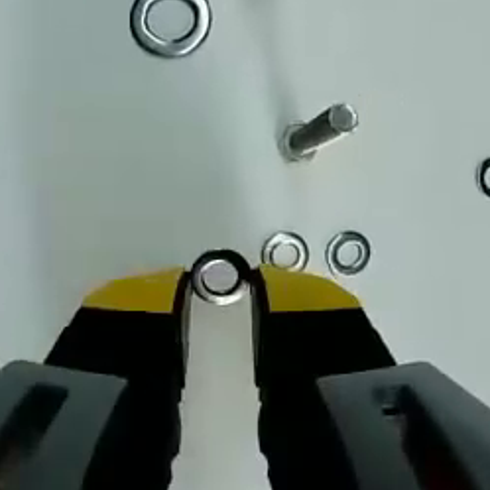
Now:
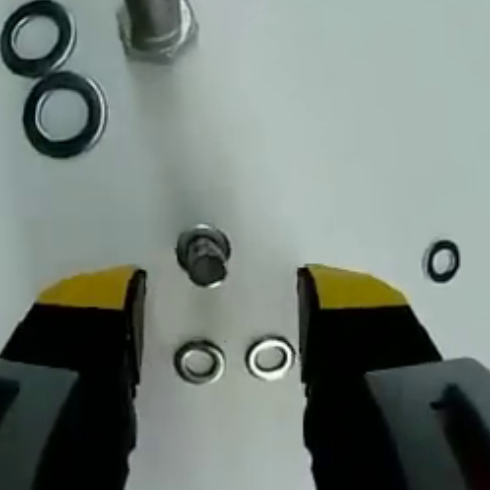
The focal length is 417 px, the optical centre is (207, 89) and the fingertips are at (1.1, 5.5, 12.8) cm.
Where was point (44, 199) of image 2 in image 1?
[147, 101]
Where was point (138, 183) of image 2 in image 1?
[241, 86]
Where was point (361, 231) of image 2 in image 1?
[426, 142]
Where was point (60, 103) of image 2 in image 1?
[166, 10]
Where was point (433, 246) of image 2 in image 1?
[483, 163]
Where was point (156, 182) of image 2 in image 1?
[257, 84]
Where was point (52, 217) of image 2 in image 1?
[154, 120]
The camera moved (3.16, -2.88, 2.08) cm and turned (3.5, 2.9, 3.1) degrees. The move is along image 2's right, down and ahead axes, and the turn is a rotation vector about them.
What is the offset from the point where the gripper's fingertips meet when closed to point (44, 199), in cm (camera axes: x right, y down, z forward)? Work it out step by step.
Match in image 1: (147, 101)
Lens distortion: too large to triangulate
Depth by eye ≈ 15.4 cm
Right of the camera ≈ -6.5 cm
Down from the camera ≈ 4.4 cm
Offset = (right, down, depth) - fingertips = (-6.5, 4.4, 15.4) - (1.1, 5.5, 12.8) = (-7.6, -1.1, 2.6) cm
Would the fingertips close on that exact spot? no
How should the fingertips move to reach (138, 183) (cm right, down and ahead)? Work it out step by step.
Match in image 1: (241, 86)
Lens distortion: small
Corrected for the turn = (241, 86) rotated by (-3.5, -2.9, -3.1) degrees = (220, 110)
Shift in x = 220 - 138 = 82 px
Pixels from centre = 220 - 207 = 13 px
Depth = (focal length * move right - pixels from centre * move ahead) / shift = (417 * 3.16 - 13 * 2.08) / 82 = (1317.72 - 27.04) / 82 = 1290.68 / 82 = 15.7 cm
Right of the camera ≈ -2.7 cm
Down from the camera ≈ 3.7 cm
Offset = (right, down, depth) - fingertips = (-2.7, 3.7, 15.7) - (1.1, 5.5, 12.8) = (-3.8, -1.8, 2.9) cm
Would the fingertips close on that exact spot? no
